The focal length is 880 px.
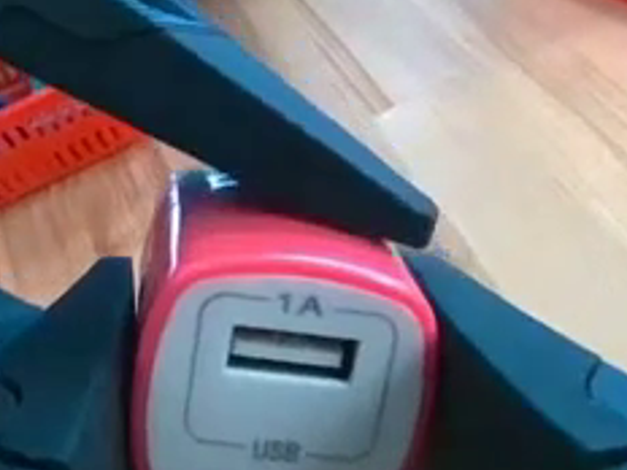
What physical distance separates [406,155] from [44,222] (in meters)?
0.164

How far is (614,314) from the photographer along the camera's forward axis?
0.992ft

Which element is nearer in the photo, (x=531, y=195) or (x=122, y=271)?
(x=122, y=271)

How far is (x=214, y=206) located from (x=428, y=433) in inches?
1.29

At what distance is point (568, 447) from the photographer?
0.068 metres

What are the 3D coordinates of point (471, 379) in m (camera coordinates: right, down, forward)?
(0.014, 0.013, 0.082)

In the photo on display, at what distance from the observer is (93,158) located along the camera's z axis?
404 millimetres

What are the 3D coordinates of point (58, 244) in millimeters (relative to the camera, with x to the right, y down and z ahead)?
(-114, 4, 382)

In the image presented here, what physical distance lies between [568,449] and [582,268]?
10.17 inches

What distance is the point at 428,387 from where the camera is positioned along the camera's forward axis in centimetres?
8.9

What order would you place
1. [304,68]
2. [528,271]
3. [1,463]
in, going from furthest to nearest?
[304,68]
[528,271]
[1,463]

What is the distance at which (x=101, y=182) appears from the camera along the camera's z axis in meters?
0.399

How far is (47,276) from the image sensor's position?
0.371 m

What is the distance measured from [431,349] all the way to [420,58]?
0.325m

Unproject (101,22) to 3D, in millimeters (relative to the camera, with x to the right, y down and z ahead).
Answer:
(-23, -23, 92)

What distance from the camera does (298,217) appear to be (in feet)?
0.319

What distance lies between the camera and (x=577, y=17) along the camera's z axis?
0.390 m

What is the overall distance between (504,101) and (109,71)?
11.68 inches

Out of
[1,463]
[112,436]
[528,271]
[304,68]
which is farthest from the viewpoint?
[304,68]

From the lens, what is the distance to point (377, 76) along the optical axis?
0.398 meters

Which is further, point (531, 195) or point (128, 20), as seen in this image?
point (531, 195)

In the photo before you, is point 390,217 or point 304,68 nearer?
point 390,217

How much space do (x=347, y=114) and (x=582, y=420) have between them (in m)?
0.324
